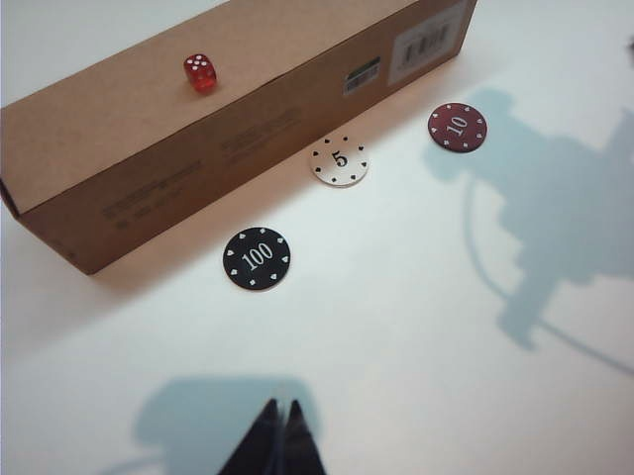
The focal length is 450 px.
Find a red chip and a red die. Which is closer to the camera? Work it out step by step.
Red chip: pixel (456, 128), depth: about 30.0 cm
Red die: pixel (200, 72), depth: about 21.7 cm
Compare the depths: 21.7 < 30.0
Closer: red die
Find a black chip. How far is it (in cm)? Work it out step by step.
Pixel: (256, 257)
Opposite edges: (223, 258), (290, 258)
Size in pixels = 290 - 223 = 67 px
True size: about 3.9 cm
Depth = focal length * true size / size in pixels = 450 * 3.9 / 67 = 26.2 cm
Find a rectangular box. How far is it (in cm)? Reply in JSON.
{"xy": [179, 110], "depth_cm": 21.9}
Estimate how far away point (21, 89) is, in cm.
30.8
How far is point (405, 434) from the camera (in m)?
0.222
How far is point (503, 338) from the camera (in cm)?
24.3
